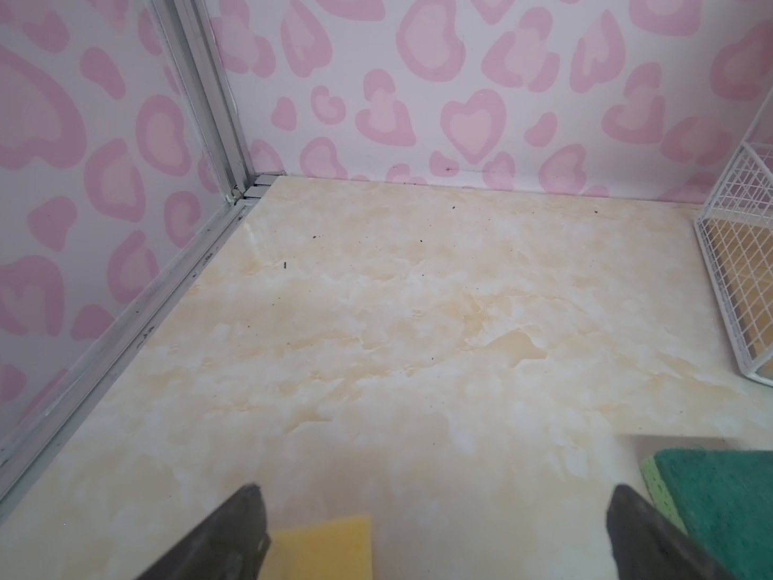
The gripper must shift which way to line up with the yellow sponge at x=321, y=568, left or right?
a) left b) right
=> a
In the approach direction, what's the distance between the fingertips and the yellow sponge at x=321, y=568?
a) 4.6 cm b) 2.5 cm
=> b
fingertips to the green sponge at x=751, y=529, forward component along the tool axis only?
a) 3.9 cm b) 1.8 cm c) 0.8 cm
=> a
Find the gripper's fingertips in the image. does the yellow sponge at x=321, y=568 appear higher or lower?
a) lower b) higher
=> a
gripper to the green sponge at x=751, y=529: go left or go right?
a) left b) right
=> b
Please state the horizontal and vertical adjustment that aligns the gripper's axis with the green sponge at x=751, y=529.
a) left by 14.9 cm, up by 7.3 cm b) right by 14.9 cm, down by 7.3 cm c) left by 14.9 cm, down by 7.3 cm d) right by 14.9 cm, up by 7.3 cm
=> b
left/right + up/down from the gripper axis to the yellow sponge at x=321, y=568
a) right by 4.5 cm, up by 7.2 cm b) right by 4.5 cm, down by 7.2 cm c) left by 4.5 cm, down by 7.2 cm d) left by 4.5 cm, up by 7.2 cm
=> c
